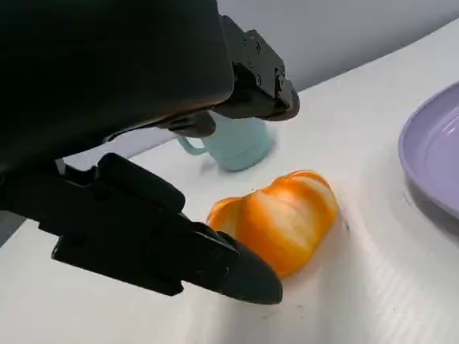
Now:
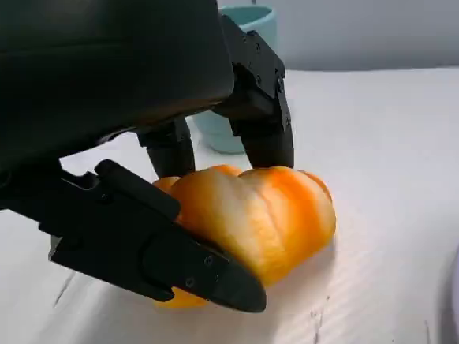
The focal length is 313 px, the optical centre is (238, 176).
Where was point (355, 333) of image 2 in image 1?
[370, 212]
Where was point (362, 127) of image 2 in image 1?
[326, 116]
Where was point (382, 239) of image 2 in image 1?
[365, 165]
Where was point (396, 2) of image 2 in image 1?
[314, 33]
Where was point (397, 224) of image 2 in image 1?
[370, 155]
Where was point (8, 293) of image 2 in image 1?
[139, 301]
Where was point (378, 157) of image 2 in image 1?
[344, 127]
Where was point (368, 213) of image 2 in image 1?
[351, 157]
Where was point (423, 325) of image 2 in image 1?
[404, 192]
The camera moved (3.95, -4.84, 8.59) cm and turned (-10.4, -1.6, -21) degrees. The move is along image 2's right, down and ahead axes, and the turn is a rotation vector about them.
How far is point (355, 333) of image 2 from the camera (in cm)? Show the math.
Same point in image 1: (370, 212)
Lens distortion: small
With the camera's turn undone = (370, 212) rotated by (10.4, 1.6, 21) degrees = (366, 203)
Disparity in y = 203 − 333 = -130 px
Pixels from centre = 203 − 176 = 27 px
Depth = (focal length × move down − pixels from centre × move ahead) ÷ disparity = (313 × (-4.84) − 27 × 8.59) ÷ (-130) = (-1514.92 − 231.93) ÷ (-130) = -1746.85 ÷ (-130) = 13.4 cm
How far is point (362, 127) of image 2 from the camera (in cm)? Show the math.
Same point in image 1: (326, 116)
Lens distortion: small
With the camera's turn undone = (326, 116) rotated by (10.4, 1.6, 21) degrees = (367, 95)
Disparity in y = 95 − 127 = -32 px
Pixels from centre = 95 − 176 = -81 px
Depth = (focal length × move down − pixels from centre × move ahead) ÷ disparity = (313 × (-4.84) − (-81) × 8.59) ÷ (-32) = (-1514.92 − (-695.79)) ÷ (-32) = -819.13 ÷ (-32) = 25.6 cm
